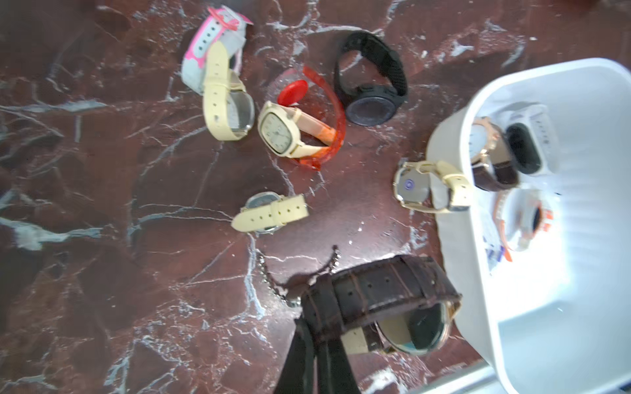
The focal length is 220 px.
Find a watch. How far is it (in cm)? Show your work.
Pixel: (371, 103)
Edge pixels: (356, 32), (381, 123)
Size in the image = √((381 - 356)² + (123 - 32)²) = 94 px
Real size ≈ 8.1 cm
Depth = focal length · real size / size in the image = 220 · 8.1 / 94 = 19.0 cm
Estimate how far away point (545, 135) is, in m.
0.23
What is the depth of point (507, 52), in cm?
23.0
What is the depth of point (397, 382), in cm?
22.7
